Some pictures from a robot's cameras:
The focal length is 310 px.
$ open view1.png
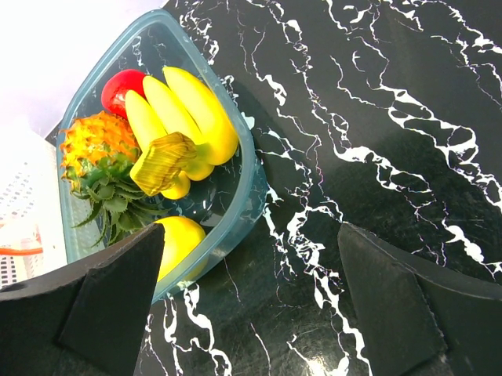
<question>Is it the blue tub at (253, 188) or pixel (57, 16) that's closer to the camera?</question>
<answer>blue tub at (253, 188)</answer>
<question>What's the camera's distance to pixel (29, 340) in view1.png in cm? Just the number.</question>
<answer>6.1</answer>
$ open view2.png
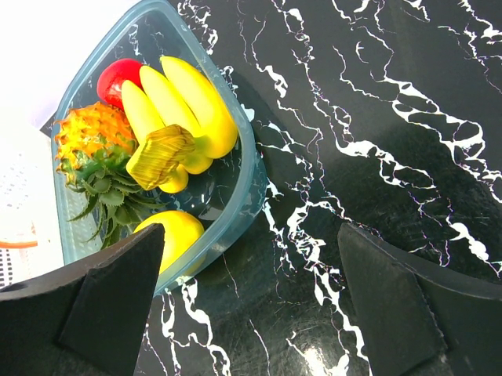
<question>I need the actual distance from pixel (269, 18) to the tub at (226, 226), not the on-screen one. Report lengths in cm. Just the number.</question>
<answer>28.1</answer>
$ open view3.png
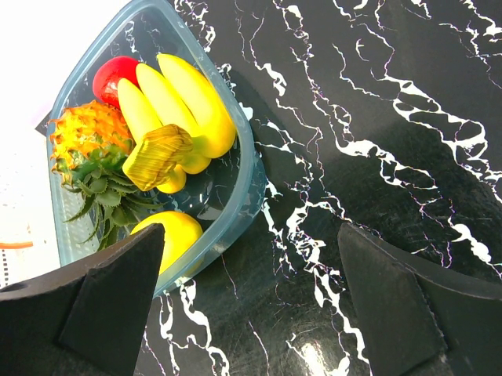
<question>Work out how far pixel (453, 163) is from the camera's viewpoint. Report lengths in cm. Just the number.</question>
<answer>22.0</answer>
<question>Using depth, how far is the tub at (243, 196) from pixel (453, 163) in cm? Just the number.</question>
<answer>15.4</answer>
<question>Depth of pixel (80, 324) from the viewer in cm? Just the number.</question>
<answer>7.8</answer>
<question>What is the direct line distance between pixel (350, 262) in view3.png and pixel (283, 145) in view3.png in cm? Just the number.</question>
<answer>18.6</answer>
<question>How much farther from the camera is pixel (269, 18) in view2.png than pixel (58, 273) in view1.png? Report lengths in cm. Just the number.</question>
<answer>28.1</answer>
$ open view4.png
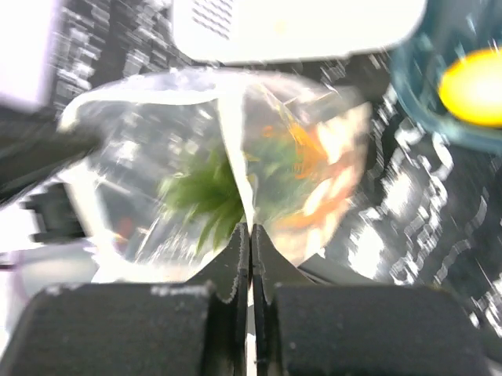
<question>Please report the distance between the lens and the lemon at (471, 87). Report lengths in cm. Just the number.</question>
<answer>30.3</answer>
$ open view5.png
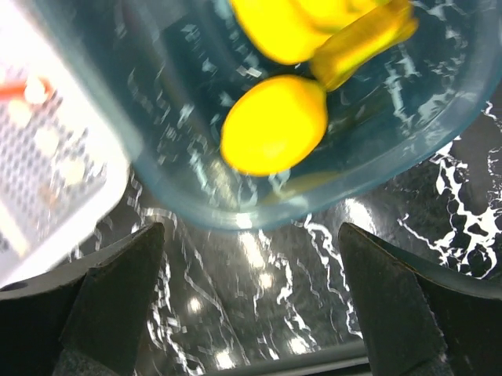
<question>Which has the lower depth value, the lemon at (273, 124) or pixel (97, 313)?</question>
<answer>pixel (97, 313)</answer>
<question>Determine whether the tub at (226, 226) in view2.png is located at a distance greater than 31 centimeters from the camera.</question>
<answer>no</answer>
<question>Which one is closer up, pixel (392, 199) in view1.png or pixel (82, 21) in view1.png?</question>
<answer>pixel (392, 199) in view1.png</answer>
